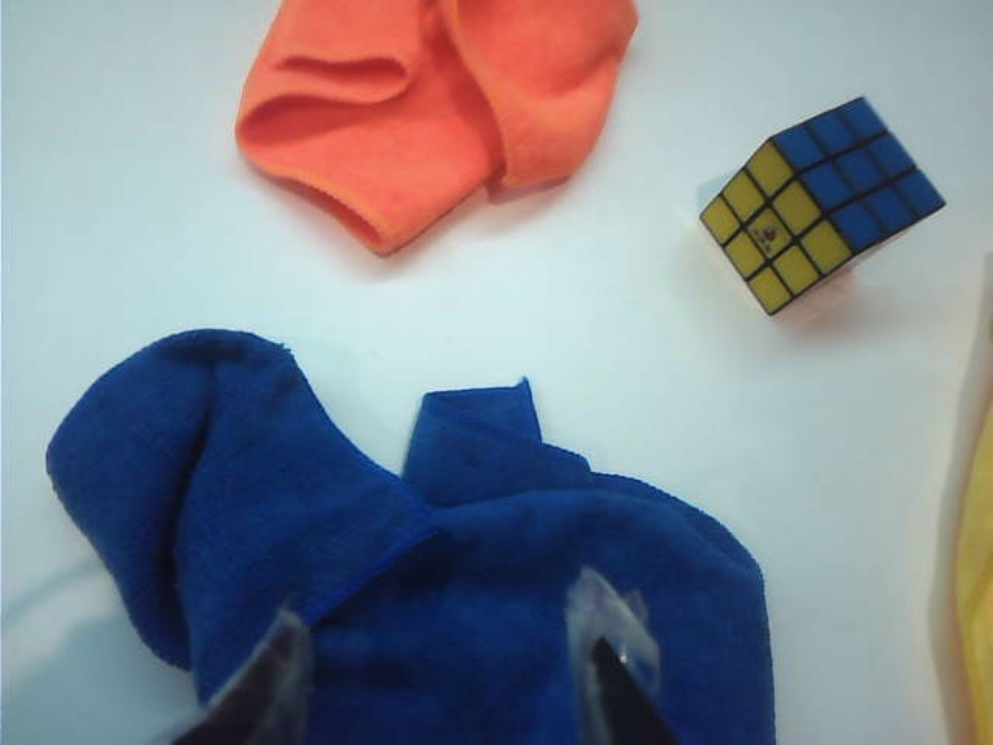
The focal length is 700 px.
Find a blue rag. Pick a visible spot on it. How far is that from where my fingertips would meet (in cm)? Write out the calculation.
Where the fingertips would meet: pixel (440, 656), depth: about 9.5 cm
Blue rag: pixel (450, 575), depth: about 22.3 cm
Forward = object depth - fingertip depth = 22.3 - 9.5 = 12.8 cm
Right of the fingertips: about -0.9 cm
Down from the fingertips: about 2.6 cm
Straight-line distance = sqrt(forward^2 + right^2 + down^2) = sqrt(12.8^2 + (-0.9)^2 + 2.6^2) = 13.1 cm
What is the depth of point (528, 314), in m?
0.292
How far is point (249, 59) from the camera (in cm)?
30.1
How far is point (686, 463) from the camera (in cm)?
28.6
